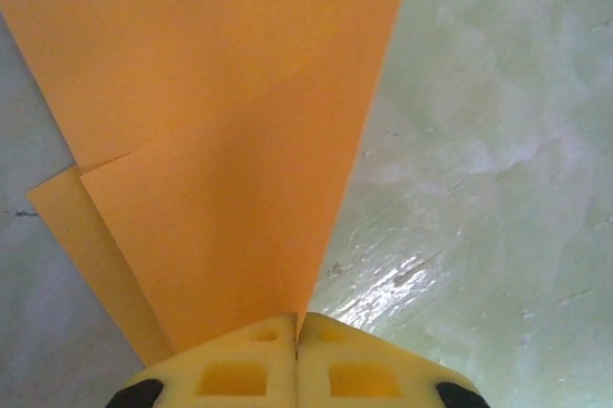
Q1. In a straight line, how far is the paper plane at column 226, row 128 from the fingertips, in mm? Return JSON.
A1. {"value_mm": 42}

